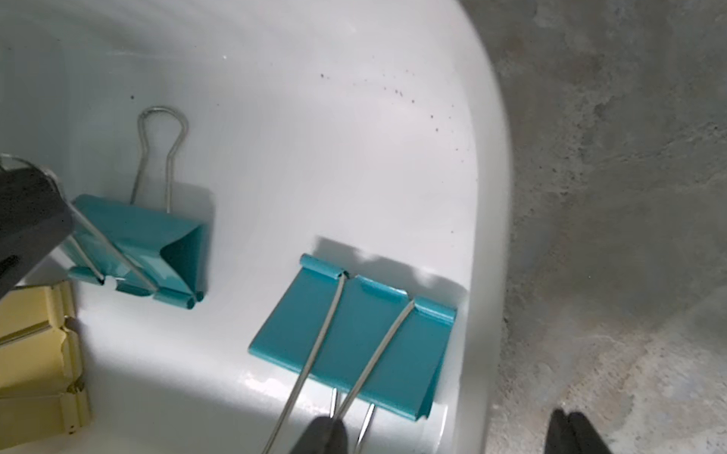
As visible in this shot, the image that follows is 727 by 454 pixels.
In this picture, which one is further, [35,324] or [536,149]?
[35,324]

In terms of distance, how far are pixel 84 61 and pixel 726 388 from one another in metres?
0.23

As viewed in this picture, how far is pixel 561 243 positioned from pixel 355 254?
64 millimetres

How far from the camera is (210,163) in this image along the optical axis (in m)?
0.18

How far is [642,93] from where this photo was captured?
5.50 inches

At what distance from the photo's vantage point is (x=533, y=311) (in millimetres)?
148

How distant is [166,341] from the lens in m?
0.19

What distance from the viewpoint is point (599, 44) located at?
0.14 m

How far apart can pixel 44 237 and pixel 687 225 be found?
0.18 m

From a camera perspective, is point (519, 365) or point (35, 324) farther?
point (35, 324)

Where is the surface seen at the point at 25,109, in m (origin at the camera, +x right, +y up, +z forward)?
(-0.123, 0.041, 0.208)

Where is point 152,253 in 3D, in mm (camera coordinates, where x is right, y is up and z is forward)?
(-67, -8, 177)

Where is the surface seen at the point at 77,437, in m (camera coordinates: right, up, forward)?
(-0.104, -0.073, 0.204)

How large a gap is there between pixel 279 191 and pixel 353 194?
2.6 cm

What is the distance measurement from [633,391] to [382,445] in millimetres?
80

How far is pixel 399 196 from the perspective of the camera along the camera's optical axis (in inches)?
6.39

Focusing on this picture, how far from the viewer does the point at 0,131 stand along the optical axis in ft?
0.70

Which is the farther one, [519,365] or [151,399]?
[151,399]

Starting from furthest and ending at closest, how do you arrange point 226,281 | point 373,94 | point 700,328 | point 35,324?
point 35,324 → point 226,281 → point 373,94 → point 700,328

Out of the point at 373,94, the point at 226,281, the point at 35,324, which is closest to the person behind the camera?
the point at 373,94

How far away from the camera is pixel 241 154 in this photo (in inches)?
6.99

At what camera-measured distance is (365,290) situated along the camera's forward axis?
0.16 m
